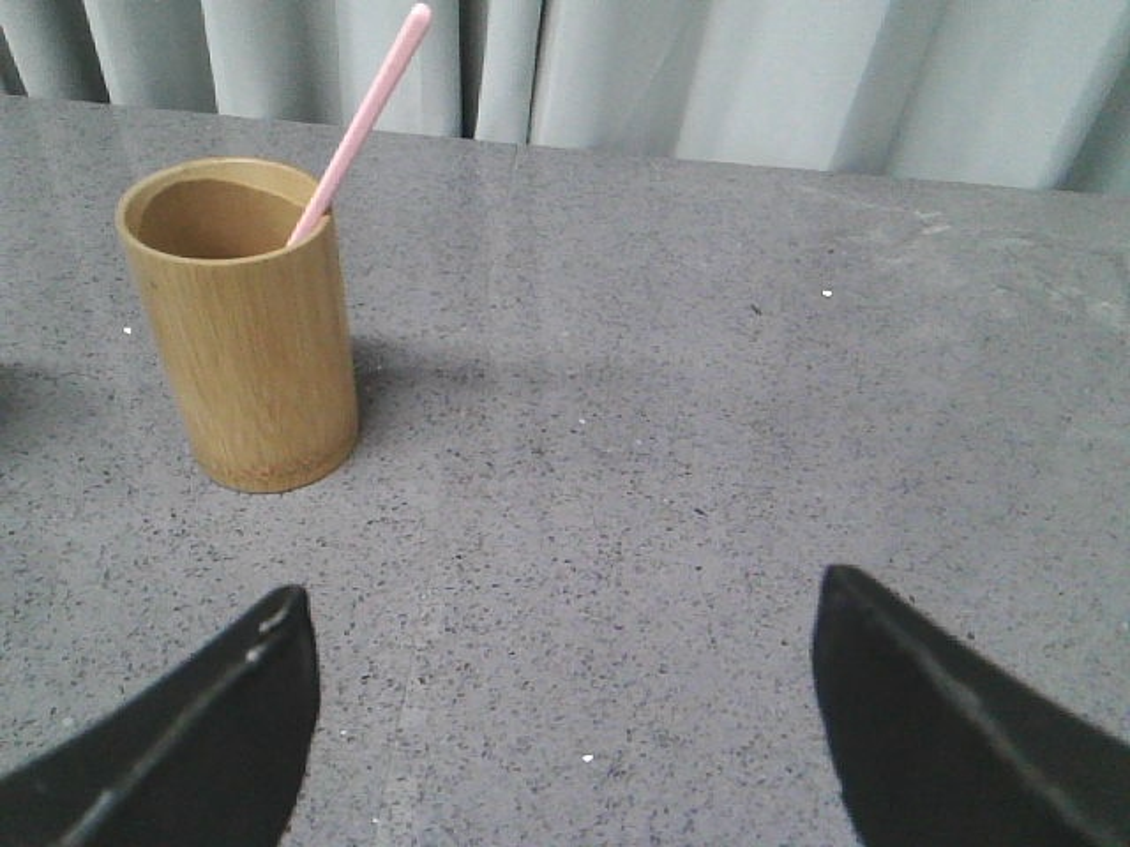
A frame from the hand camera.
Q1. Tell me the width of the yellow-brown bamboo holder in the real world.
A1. Roughly 75 mm

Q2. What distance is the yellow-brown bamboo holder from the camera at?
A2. Roughly 335 mm

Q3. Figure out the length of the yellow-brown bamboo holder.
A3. Roughly 148 mm

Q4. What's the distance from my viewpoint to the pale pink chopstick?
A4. Roughly 319 mm

